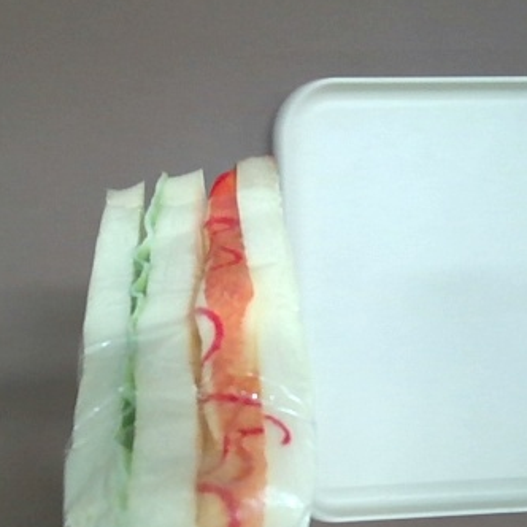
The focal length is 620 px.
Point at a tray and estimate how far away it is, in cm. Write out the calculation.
Location: (526, 284)
Edge pixels: (511, 78), (515, 512)
Apparent size = √((515 - 511)² + (512 - 78)²) = 434 px
Real size ≈ 27.0 cm
Distance from the camera = focal length · real size / apparent size = 620 · 27.0 / 434 = 38.6 cm
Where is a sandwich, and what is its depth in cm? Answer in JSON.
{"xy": [194, 443], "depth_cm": 11.2}
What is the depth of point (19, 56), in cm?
35.4
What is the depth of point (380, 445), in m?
0.388
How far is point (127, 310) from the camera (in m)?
0.136
